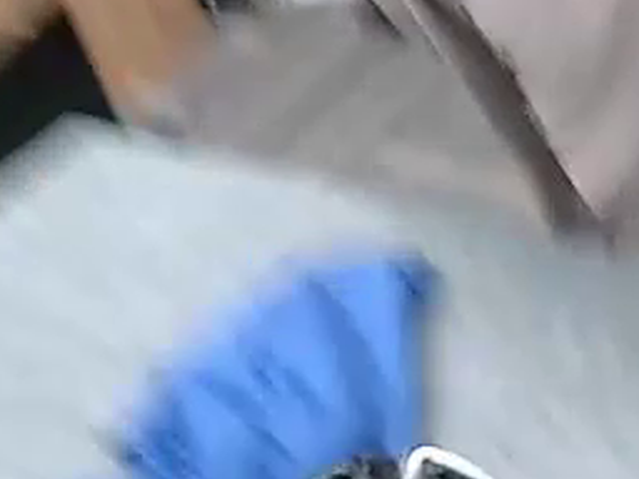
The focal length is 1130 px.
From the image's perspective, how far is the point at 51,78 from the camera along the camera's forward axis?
4.744ft

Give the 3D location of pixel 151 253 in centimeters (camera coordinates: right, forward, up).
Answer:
(-9.2, 64.6, -0.8)

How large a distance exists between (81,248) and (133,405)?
0.455 feet

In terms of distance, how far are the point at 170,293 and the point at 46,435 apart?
9.6 cm

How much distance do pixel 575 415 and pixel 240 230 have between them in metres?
0.238

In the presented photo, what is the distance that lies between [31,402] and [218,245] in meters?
0.125

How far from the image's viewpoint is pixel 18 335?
24.98 inches

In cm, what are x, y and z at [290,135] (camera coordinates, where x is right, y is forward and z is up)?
(-4.4, 184.4, 16.5)

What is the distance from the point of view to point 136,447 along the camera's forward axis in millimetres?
534

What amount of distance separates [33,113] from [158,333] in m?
0.874

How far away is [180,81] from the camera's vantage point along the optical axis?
210.1 cm

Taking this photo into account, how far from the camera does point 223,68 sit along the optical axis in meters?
2.072

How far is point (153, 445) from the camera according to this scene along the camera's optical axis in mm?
531

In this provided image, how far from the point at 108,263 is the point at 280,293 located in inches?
4.96

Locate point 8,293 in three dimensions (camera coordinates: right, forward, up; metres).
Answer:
(-0.171, 0.664, -0.031)

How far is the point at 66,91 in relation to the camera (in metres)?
1.464

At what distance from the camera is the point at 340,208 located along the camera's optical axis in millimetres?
620

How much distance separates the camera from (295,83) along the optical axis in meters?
1.952
